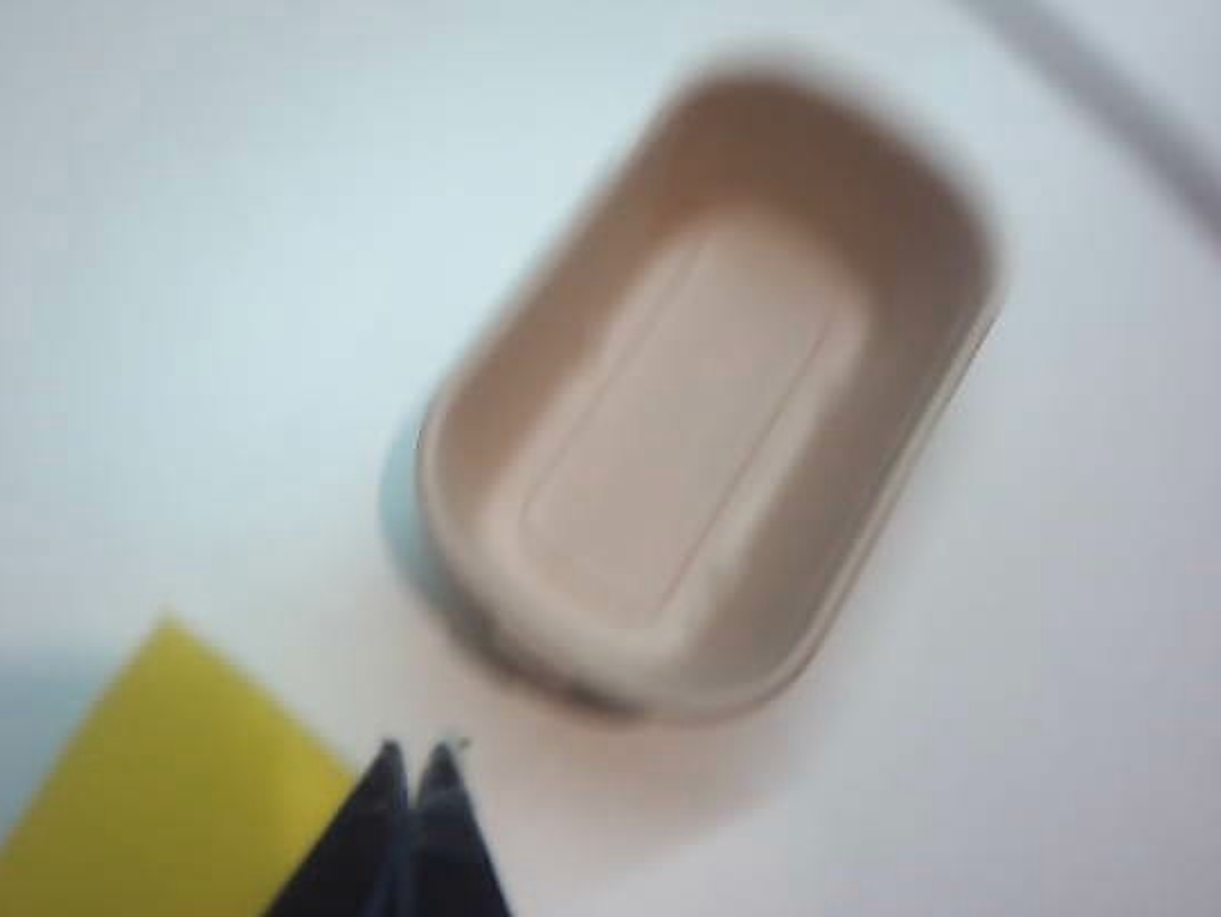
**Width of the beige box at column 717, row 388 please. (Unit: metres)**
0.118 m

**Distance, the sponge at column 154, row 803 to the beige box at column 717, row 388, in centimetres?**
19.8 cm

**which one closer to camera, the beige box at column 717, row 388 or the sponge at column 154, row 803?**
The sponge

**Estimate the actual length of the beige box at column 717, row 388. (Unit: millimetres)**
198 mm

